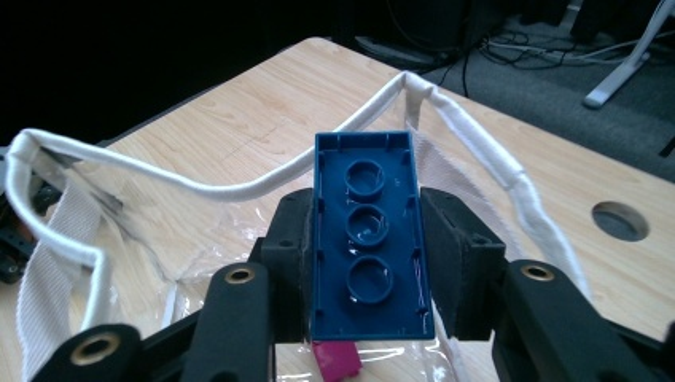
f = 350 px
Operator: So how far away from us is the dark blue brick at pixel (366,234) in this picture?
A. 2.2 cm B. 4.5 cm C. 19.7 cm D. 9.4 cm
Robot: D
Operator: In this picture, how far from the camera is point (244,288)?
A. 18.2 cm B. 10.7 cm C. 6.3 cm
Robot: C
Operator: Let me know whether point (537,328) is farther from the camera than 2 cm.
A. No B. Yes
Robot: B
Operator: Figure out the depth difference between point (85,301) and the closer point (274,180)
A. 30.9 cm B. 51.9 cm C. 18.4 cm
Robot: C
